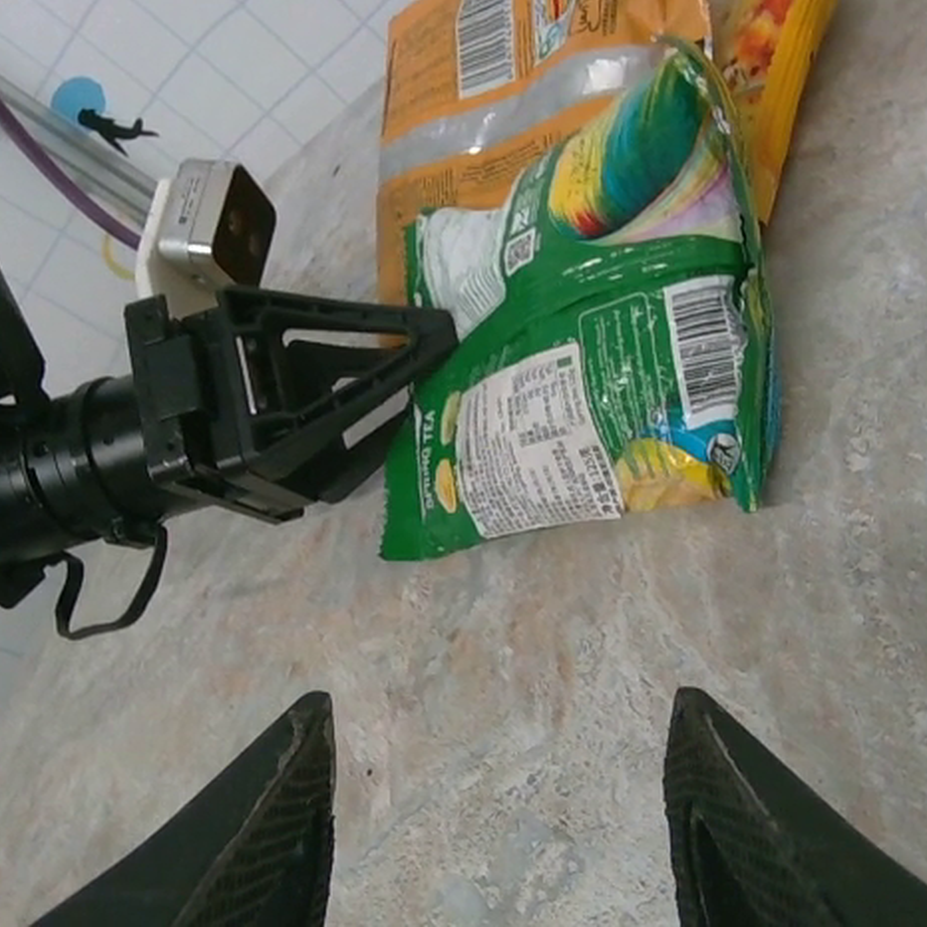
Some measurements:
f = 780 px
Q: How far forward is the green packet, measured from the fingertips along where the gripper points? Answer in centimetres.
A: about 12.1cm
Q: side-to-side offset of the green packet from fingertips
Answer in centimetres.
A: 2.9cm to the right
